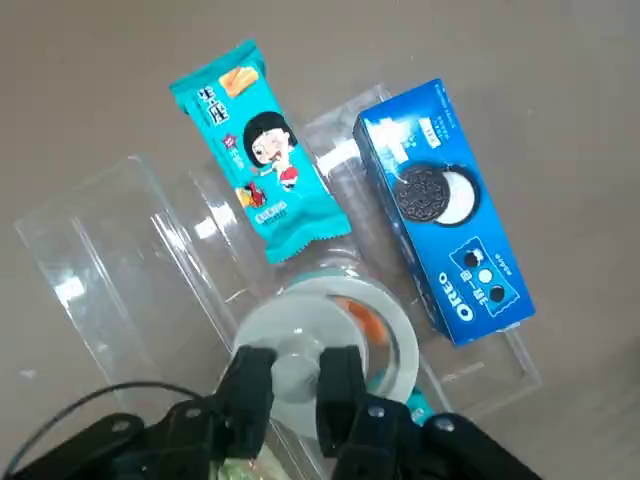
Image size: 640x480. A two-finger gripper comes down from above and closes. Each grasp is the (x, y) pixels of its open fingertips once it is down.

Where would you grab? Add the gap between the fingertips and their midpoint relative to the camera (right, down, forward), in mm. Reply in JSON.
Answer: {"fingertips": [[219, 188], [314, 136]], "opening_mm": 69, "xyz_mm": [-36, -52, 247]}

